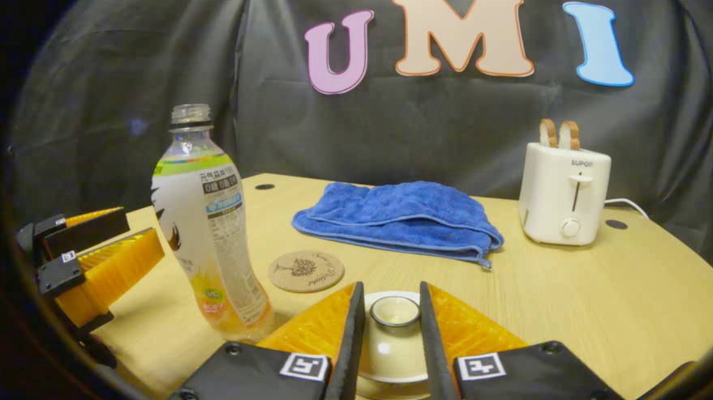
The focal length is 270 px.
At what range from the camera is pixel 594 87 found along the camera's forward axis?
0.387m

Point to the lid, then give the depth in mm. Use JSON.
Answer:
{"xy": [393, 338], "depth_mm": 122}

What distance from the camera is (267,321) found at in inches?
7.80

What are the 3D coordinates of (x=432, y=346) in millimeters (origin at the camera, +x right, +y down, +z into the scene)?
(26, 64, 82)

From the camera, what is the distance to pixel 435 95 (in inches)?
25.41

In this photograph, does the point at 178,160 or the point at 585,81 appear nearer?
the point at 178,160

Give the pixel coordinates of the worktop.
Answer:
(607, 297)

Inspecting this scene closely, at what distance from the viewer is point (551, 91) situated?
18.61 inches

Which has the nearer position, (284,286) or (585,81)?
(284,286)

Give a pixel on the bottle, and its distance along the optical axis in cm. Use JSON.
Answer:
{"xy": [208, 220], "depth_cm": 14.8}

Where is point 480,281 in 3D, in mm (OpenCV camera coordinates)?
(150, 119, 285)

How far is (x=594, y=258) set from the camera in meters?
0.270

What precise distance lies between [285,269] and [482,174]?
22.97 inches

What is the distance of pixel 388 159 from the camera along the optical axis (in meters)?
0.782

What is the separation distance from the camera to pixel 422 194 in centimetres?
46.8

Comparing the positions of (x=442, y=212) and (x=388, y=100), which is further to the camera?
(x=388, y=100)

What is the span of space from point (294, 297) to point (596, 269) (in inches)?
16.26

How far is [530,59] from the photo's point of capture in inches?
18.55

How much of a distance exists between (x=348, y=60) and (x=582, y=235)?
817 mm

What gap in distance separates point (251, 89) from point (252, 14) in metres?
0.414
